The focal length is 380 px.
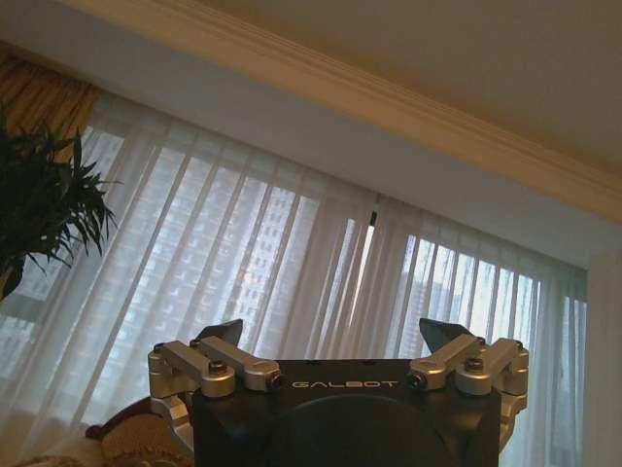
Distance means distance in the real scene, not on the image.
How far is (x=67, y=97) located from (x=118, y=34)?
0.768 metres

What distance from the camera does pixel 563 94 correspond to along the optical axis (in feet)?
5.245

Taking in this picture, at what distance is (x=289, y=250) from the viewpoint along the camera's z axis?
2.477 m

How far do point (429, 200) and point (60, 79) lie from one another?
2319mm

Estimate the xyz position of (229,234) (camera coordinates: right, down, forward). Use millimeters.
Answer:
(-513, -15, 2406)

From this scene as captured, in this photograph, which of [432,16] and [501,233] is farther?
[501,233]

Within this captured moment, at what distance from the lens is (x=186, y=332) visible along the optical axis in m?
2.198

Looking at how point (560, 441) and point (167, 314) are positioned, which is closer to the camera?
point (167, 314)

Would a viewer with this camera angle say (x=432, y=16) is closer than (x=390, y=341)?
Yes

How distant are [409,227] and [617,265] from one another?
1232 millimetres

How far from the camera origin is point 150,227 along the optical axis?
230.4 centimetres

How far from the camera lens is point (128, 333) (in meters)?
2.130

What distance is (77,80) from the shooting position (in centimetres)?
224.5

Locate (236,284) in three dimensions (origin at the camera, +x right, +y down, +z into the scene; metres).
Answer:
(-0.458, 0.289, 2.341)

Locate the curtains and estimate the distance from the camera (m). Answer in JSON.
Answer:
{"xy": [292, 273], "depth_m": 2.442}

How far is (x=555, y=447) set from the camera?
256.0 cm

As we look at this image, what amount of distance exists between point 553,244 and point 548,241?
0.041m

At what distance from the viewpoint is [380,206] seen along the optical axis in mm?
2725
